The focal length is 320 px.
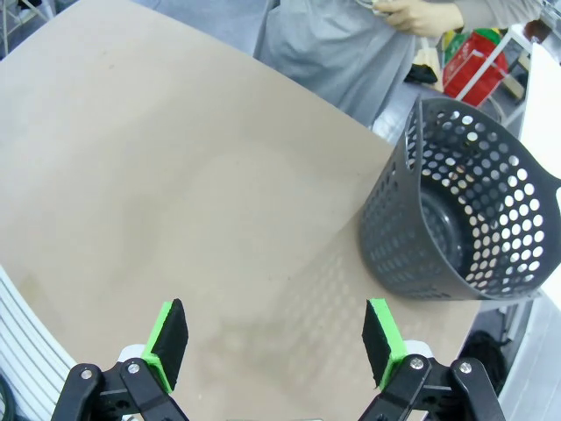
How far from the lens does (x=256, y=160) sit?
48.8 cm

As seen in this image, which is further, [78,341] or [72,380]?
[78,341]

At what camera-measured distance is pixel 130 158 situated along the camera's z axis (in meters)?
0.462

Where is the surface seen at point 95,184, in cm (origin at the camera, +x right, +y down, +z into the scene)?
(-29.2, -5.5, 44.0)

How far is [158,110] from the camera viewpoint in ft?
1.635

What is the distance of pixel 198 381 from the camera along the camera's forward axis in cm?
37.1

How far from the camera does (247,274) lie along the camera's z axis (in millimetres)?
428

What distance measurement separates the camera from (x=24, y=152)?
0.440 meters

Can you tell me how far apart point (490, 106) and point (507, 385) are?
1947 mm

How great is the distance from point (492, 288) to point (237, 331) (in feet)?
1.158

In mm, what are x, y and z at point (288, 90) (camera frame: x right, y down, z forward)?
(15, -234, 545)

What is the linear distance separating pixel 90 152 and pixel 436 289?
0.544 meters

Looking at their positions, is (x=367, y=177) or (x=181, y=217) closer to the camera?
(x=181, y=217)

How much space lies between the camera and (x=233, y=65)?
55.2 cm

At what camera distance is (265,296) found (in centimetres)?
42.1

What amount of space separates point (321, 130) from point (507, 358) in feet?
5.562
